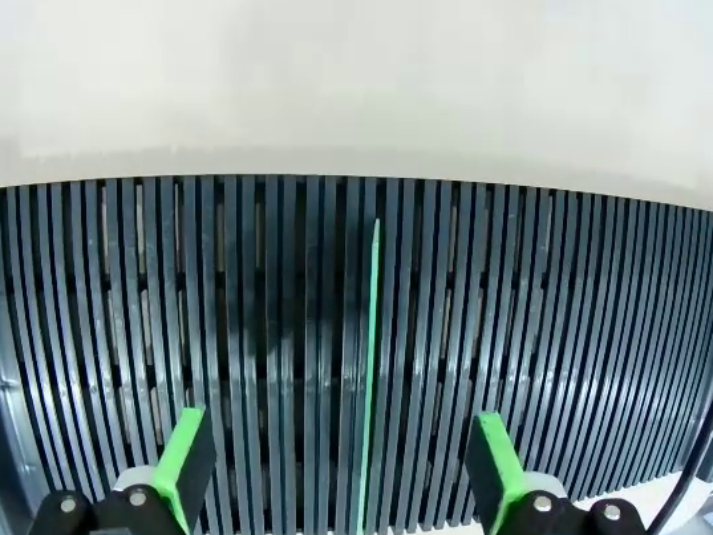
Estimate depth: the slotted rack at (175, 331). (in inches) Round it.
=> Maybe 7 in.
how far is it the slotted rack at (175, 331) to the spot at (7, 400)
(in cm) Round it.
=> My estimate is 9 cm.
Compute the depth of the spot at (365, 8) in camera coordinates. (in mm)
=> I'd say 189 mm.
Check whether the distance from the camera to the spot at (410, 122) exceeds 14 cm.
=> yes
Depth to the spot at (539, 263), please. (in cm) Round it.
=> 21 cm from the camera.
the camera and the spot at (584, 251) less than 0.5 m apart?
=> yes
